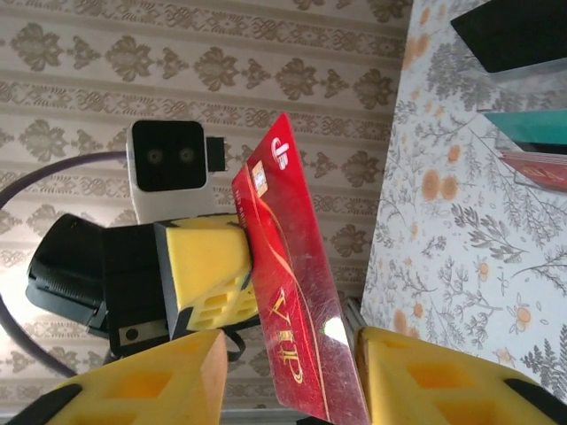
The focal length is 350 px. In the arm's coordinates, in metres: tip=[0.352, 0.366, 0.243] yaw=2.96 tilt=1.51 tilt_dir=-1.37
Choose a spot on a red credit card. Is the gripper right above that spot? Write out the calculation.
Red credit card: at (312, 363)
Where the gripper would land: (314, 345)
Gap right in the image ~ -0.007 m
Gap up in the image ~ -0.002 m
Image right, in the arm's axes = (cos(yaw), sin(yaw)) = (cos(2.96), sin(2.96)) = (-0.984, 0.181)
Image up, in the arm's axes = (-sin(yaw), cos(yaw)) = (-0.181, -0.984)
Move = gap right * image right + gap up * image up = -0.007 * (-0.984, 0.181) + (-0.002) * (-0.181, -0.984) = (0.007, 0.001) m
Target = tip + move = (0.352, 0.366) + (0.007, 0.001) = (0.359, 0.367) m
Distance to move = sqrt(0.007**2 + 0.001**2) = 0.007 m
Lined up (within 0.02 m)? 0.007 < 0.02, so yes
